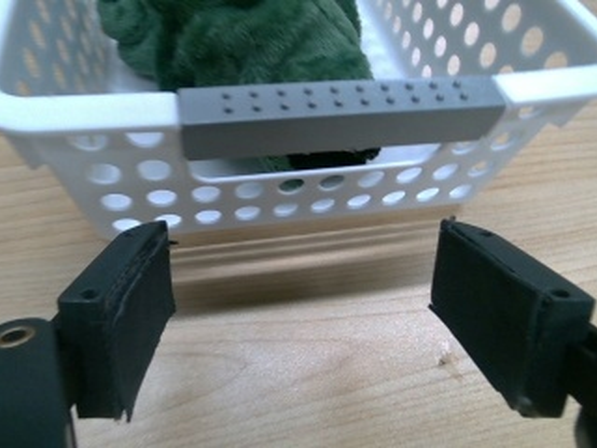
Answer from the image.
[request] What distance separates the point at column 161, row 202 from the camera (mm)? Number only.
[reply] 129
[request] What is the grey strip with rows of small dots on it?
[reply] The basket's handle
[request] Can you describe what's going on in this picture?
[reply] A plastic basket with soft, fuzzy fabric inside sits on a light wood-grain surface. Two black gripper fingers reach in from the left and right edges, spread apart in front of the basket.
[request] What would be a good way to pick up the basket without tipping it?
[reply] Grip it securely by the handle and lift slowly, keeping it level so the contents stay inside.
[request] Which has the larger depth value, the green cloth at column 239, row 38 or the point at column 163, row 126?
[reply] green cloth at column 239, row 38
